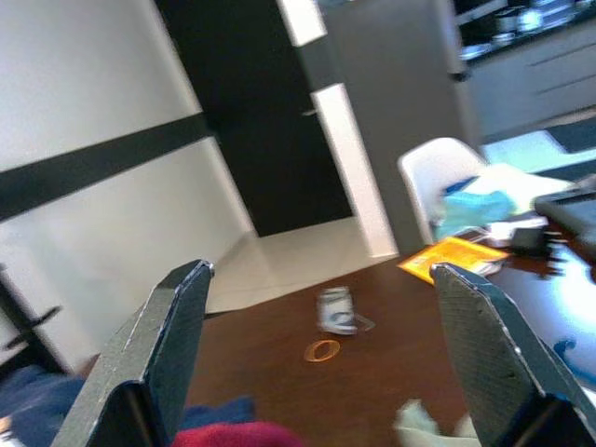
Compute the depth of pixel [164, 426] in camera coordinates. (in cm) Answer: 7.4 cm
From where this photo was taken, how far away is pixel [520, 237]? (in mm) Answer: 600 mm
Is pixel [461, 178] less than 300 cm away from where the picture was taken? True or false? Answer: true
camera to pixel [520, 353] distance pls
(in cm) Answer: 7.2 cm
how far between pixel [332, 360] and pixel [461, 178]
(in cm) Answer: 92.9 cm
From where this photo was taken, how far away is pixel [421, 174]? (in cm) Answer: 123.0 cm
